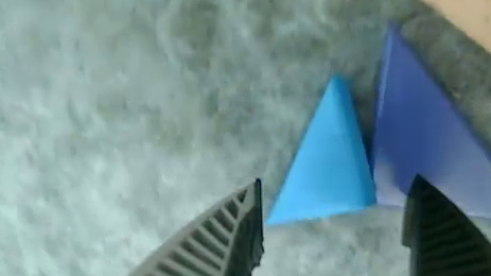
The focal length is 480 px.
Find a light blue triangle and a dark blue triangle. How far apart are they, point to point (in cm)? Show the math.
Light blue triangle: at (328, 168), depth ≈ 13.0 cm
Dark blue triangle: at (431, 144), depth ≈ 12.8 cm
Difference in the image plane ≈ 2.8 cm
Depth difference = 13.0 - 12.8 = 0.2 cm
Distance = sqrt(difference in the image plane^2 + depth difference^2) = sqrt(2.8^2 + 0.2^2) = 2.8 cm
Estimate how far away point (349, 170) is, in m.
0.128
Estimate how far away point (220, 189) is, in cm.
14.4
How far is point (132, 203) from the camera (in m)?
0.149
